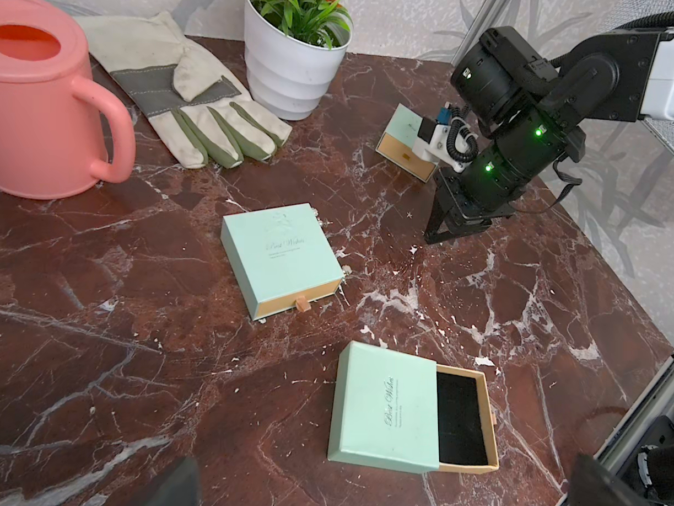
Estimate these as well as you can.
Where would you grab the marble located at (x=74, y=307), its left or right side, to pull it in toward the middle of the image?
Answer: Right
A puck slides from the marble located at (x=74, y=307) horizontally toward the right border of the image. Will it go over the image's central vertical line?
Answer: Yes
